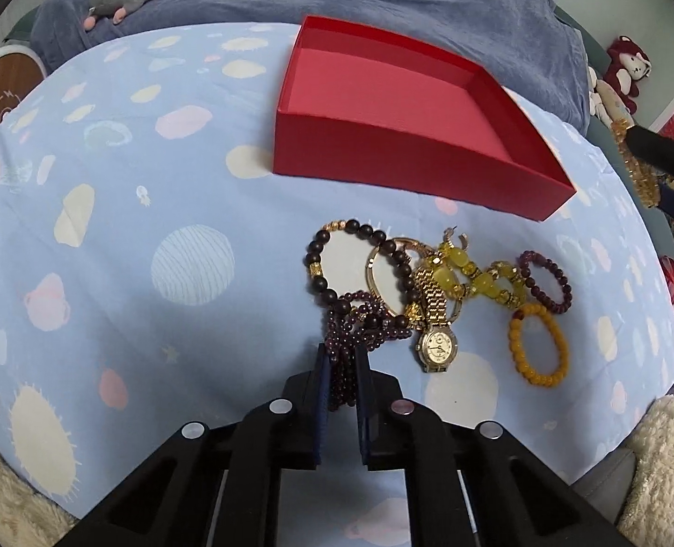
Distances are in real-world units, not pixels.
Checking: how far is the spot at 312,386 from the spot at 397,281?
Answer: About 8.4 centimeters
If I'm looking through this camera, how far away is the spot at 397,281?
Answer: About 15.6 centimeters
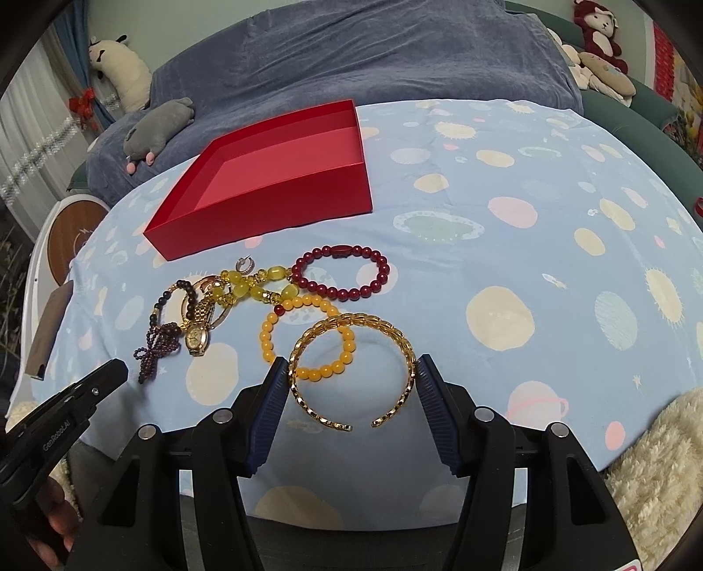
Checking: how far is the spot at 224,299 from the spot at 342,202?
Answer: About 12.5 centimeters
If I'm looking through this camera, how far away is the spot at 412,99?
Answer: About 72.4 centimeters
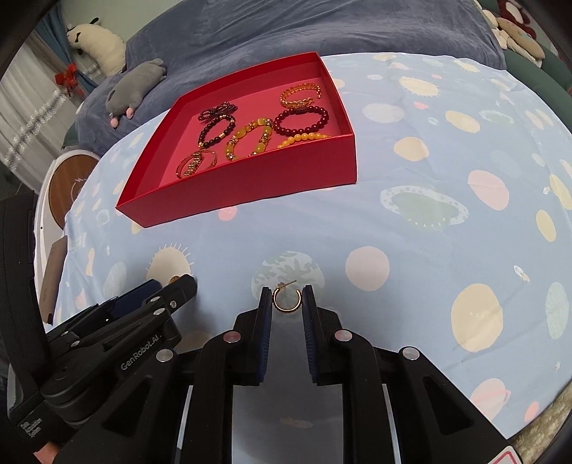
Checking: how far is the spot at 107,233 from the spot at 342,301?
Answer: About 33.5 centimeters
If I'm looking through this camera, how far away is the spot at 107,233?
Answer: About 25.5 centimeters
